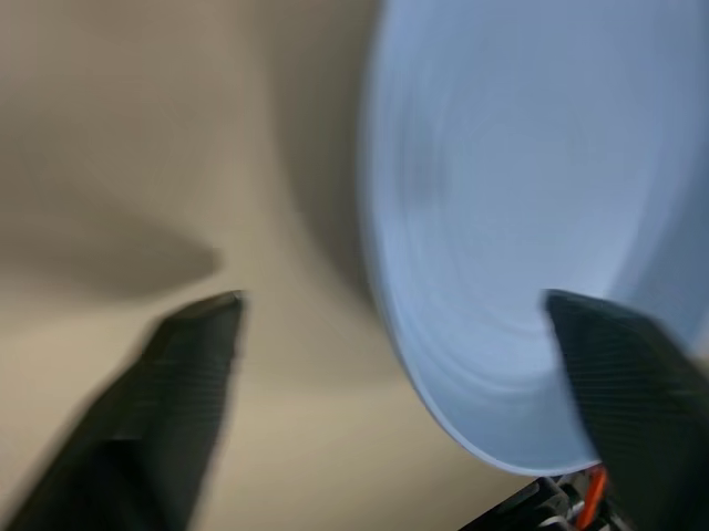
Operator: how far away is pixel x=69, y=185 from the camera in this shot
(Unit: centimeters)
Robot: approx. 8.5 centimeters
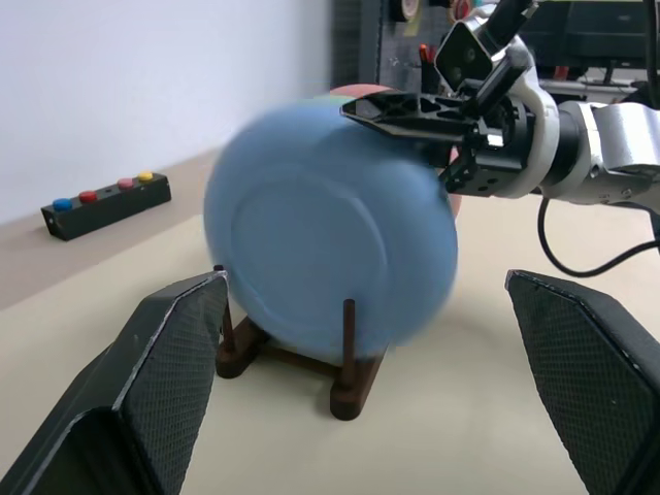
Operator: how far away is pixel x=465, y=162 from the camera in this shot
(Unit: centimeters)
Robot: approx. 22.7 centimeters
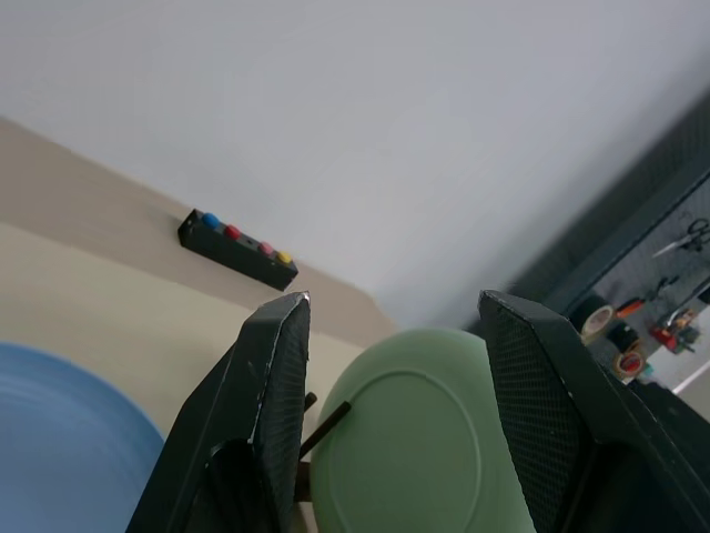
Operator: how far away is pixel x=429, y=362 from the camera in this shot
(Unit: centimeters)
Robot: approx. 24.4 centimeters
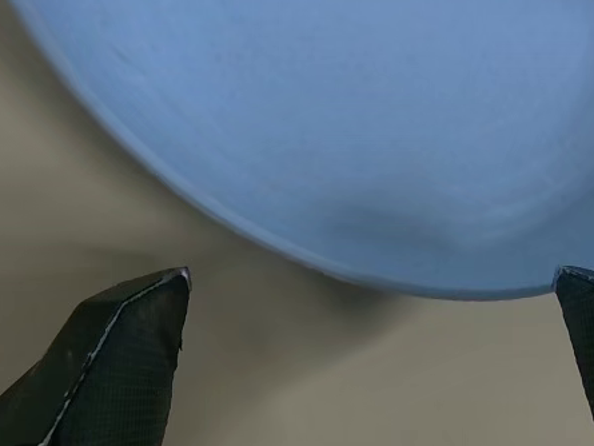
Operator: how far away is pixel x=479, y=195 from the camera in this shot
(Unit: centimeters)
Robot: approx. 12.5 centimeters
